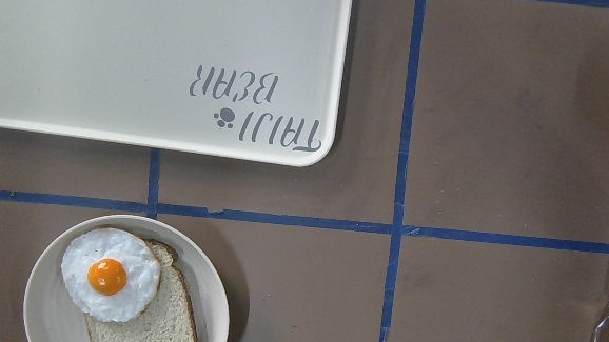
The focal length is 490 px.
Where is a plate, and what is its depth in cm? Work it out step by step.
Pixel: (55, 323)
Edge pixels: (24, 315), (228, 315)
Size in pixels = 228 - 24 = 204 px
Physical size: about 19.6 cm
Depth = focal length * physical size / size in pixels = 490 * 19.6 / 204 = 47.1 cm
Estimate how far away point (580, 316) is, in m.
0.501
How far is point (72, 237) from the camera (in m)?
0.466
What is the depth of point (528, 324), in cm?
50.2
